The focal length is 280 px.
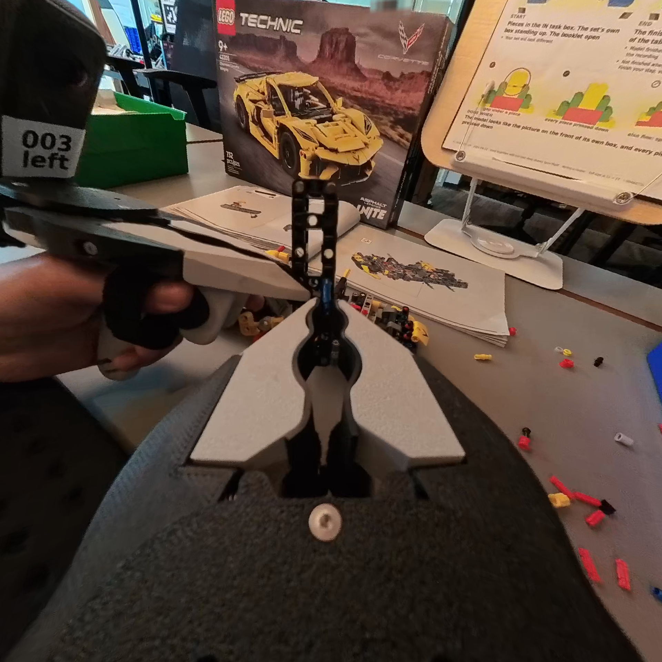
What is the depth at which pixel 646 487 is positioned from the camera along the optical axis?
0.687 feet

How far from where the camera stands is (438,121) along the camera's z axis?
0.403m

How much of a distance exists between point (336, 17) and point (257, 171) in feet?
0.858

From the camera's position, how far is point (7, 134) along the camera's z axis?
0.429 ft

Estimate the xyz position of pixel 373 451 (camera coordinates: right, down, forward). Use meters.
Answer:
(0.010, 0.029, 0.068)

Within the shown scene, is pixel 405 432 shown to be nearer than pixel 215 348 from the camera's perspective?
Yes

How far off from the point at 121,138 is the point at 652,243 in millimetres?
2806

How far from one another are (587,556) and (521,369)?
0.519 feet

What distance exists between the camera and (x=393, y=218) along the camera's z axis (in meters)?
0.507

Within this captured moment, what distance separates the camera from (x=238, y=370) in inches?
3.52

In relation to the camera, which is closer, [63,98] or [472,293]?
[63,98]

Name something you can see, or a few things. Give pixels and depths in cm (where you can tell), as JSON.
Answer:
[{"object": "green bin", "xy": [136, 143], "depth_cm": 46.9}, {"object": "stand", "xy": [493, 243], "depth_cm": 50.1}, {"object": "blue pin", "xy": [326, 295]}]

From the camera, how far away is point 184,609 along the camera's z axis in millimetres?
40

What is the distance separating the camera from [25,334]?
0.150 metres

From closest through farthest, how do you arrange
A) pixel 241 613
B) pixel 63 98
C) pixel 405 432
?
pixel 241 613, pixel 405 432, pixel 63 98

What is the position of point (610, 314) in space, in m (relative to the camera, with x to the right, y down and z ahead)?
(0.396, -0.024, 0.394)

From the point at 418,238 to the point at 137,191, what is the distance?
1.631 feet

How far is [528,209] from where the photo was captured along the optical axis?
1.879 meters
